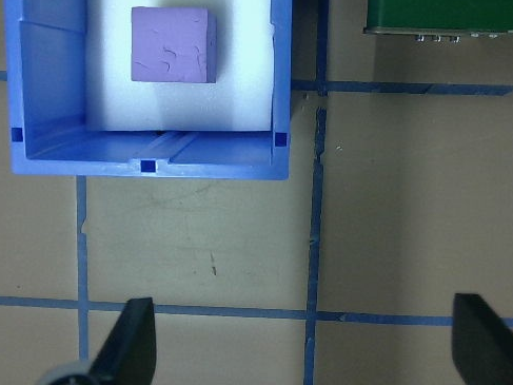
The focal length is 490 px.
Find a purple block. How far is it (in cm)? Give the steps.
Pixel: (173, 39)
Opposite edges: (173, 7), (173, 81)
Span in the image = 81 − 7 = 74 px
Actual span ≈ 5.8 cm
Depth = focal length × actual span ÷ span in the image = 490 × 5.8 ÷ 74 = 38.4 cm
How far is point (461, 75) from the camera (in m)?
0.469
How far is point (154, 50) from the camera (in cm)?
38.5
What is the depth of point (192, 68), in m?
0.386
